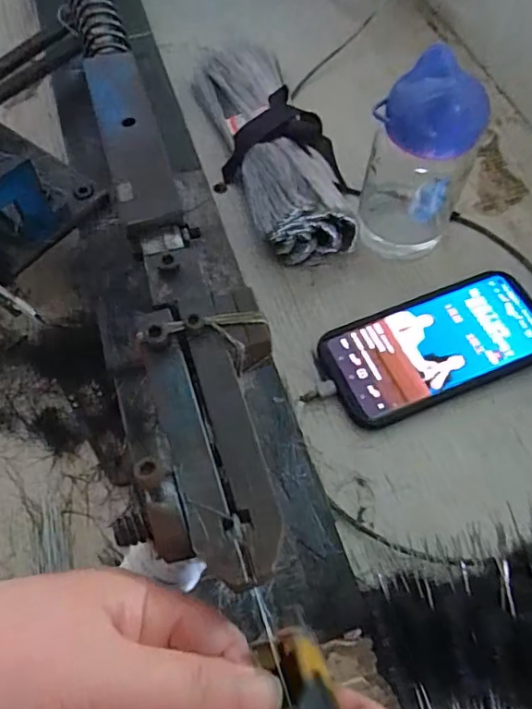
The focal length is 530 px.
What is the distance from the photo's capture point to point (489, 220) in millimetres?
450

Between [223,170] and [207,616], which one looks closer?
[207,616]

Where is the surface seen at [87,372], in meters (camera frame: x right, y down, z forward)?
(-0.128, 0.013, 0.381)

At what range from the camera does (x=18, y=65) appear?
0.42 meters

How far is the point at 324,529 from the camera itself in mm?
293

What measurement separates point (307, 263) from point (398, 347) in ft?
0.34

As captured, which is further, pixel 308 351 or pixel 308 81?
pixel 308 81

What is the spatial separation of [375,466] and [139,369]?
0.545ft

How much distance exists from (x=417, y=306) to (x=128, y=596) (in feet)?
0.97

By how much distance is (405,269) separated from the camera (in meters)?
0.42

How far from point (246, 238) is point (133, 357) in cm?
15.0

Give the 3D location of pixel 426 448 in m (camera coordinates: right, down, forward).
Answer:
(0.107, 0.063, 0.358)

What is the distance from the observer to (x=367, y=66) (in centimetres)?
54.3

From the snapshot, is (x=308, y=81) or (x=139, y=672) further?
(x=308, y=81)

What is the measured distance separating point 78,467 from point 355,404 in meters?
0.19

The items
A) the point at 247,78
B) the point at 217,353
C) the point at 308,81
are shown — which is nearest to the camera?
the point at 217,353

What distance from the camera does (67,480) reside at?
35.0 cm

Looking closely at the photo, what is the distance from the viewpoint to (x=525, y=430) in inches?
14.19

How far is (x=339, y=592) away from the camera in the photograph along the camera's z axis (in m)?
0.28

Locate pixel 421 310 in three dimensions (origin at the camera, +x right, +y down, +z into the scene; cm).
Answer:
(11.6, -3.3, 39.7)

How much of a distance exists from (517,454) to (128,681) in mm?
291

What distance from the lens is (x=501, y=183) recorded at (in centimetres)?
46.7

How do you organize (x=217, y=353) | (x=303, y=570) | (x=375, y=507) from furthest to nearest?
(x=375, y=507), (x=303, y=570), (x=217, y=353)
